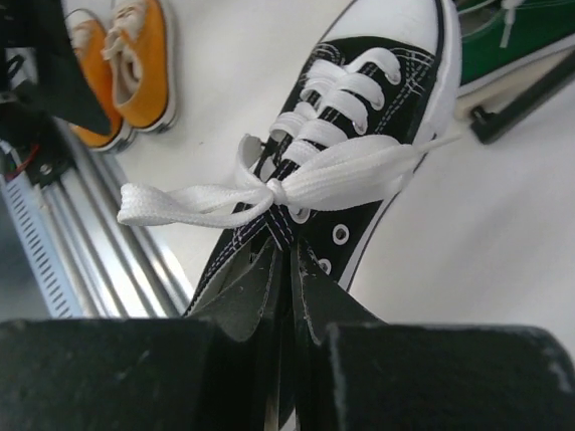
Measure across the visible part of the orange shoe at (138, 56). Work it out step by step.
Actual size ≈ 8.1 cm
Opposite edges: (106, 58), (171, 55)
Apparent size = √((171 − 106)² + (58 − 55)²) = 65 px
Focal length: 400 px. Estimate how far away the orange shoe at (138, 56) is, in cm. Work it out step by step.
Depth = focal length × actual size ÷ apparent size = 400 × 8.1 ÷ 65 = 49.8 cm
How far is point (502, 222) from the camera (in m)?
0.361
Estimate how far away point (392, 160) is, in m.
0.146
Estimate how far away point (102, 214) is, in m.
0.503
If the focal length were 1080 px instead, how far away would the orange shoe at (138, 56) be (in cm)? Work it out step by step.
Depth = focal length × actual size ÷ apparent size = 1080 × 8.1 ÷ 65 = 134.6 cm
